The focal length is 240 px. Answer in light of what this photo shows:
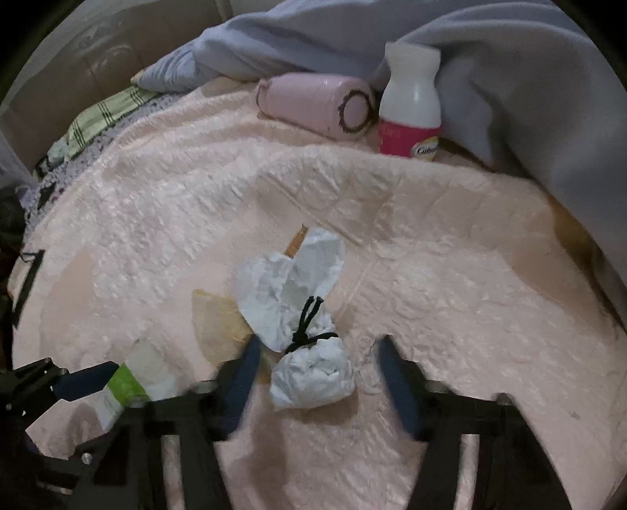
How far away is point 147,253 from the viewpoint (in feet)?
0.539

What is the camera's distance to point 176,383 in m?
0.110

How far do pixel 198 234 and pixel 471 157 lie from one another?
0.227 meters

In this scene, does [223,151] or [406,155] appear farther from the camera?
[223,151]

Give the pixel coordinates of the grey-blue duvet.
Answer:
(510, 79)

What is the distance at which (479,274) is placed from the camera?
0.410 feet

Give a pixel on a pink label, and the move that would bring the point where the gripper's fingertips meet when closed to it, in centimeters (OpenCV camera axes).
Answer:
(398, 140), offset (6.0, -13.7, 2.0)

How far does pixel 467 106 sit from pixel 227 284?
0.213 m

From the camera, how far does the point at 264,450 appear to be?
0.099m

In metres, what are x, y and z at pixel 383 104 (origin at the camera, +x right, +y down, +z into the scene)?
(0.051, -0.129, 0.141)

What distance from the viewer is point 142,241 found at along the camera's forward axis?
171mm

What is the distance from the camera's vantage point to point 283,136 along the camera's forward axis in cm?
20.6

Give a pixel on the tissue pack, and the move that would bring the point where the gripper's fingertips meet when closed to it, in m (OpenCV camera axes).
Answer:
[133, 385], offset (-0.109, 0.027, -0.026)

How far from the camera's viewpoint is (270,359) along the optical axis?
0.401 ft

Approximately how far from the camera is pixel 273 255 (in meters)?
0.150

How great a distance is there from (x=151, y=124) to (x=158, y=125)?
30 mm

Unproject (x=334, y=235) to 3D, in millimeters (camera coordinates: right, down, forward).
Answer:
(9, -21, 117)

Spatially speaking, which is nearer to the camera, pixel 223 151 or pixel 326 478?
pixel 326 478

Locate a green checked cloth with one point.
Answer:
(102, 122)

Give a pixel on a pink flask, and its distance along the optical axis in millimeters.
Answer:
(318, 104), 174 millimeters

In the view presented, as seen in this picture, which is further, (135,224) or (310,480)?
(135,224)

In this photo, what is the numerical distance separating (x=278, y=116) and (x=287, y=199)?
132mm
